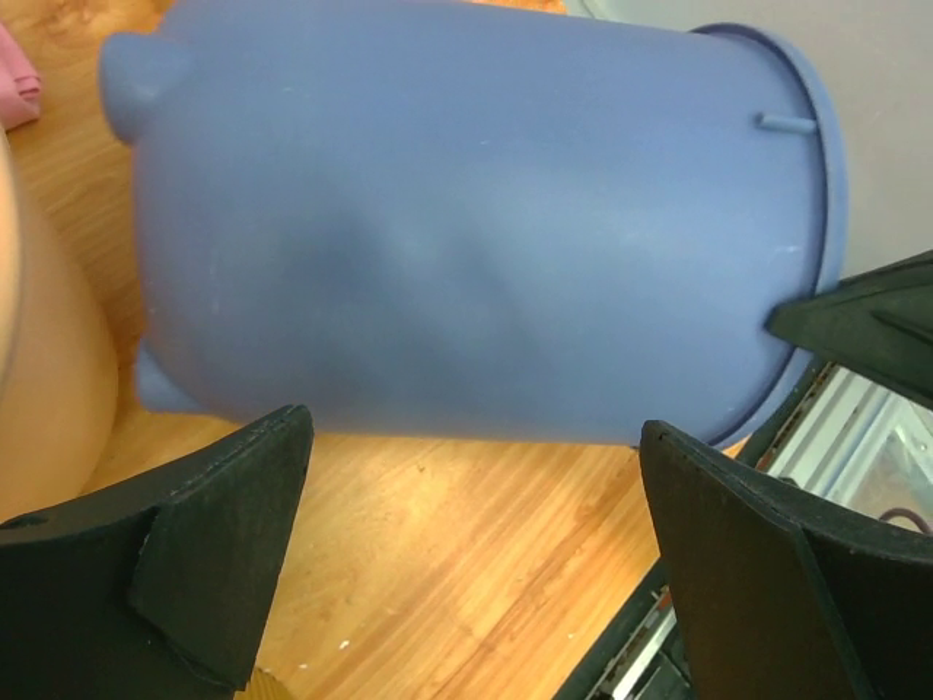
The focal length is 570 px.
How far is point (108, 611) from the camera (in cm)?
6.9
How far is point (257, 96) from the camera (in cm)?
18.8
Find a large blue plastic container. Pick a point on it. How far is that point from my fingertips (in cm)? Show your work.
Where the fingertips would meet: at (472, 426), depth ≈ 14.9 cm
Large blue plastic container: at (426, 218), depth ≈ 19.6 cm
Forward = object depth − fingertip depth = 19.6 − 14.9 = 4.7 cm
Right of the fingertips ≈ -1.6 cm
Down from the fingertips ≈ -6.6 cm
Total distance = √(forward² + right² + down²) = √(4.7² + (-1.6)² + (-6.6)²) = 8.3 cm
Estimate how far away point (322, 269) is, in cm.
19.9
